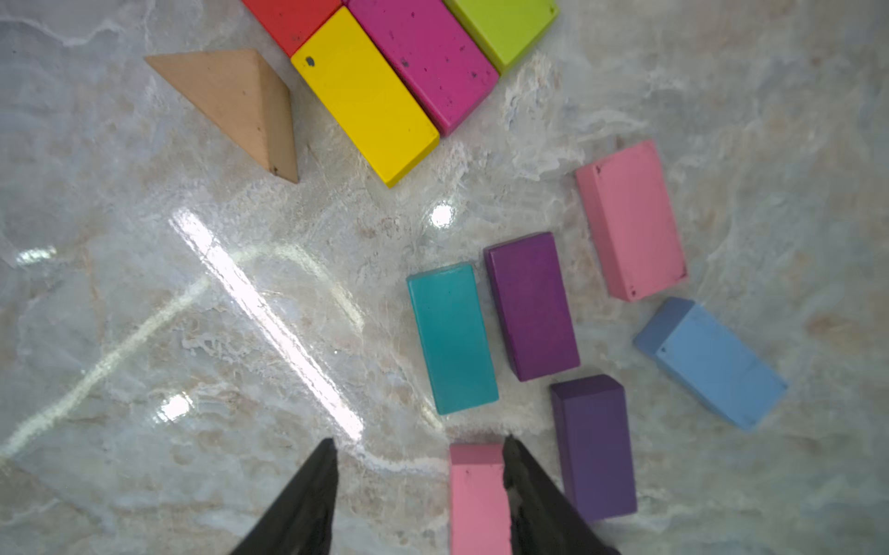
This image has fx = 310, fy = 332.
**Question:** Aligning with the pink block at (622, 186). Lateral correction? Vertical correction in cm? Count right and up as positive.
**Answer:** (8.6, 6.0)

**Question:** Checking alignment with the purple block at (591, 399): does the arm go left or right?
**Answer:** right

**Question:** How would the gripper need to translate, in its own coordinates, for its tips to touch the matte teal rectangular block at (442, 290) in cm? Use signs: + is right and up and forward.
**Answer:** (0.7, 2.1, 6.0)

**Question:** if the hand moves 10 centimeters straight ahead, does it still fall short of the pink block at (622, 186)
Yes or no?
**Answer:** No

**Question:** Compute the distance along the gripper's forward axis from the finger tips to the purple block at (591, 399). Use cm.
**Answer:** 4.5

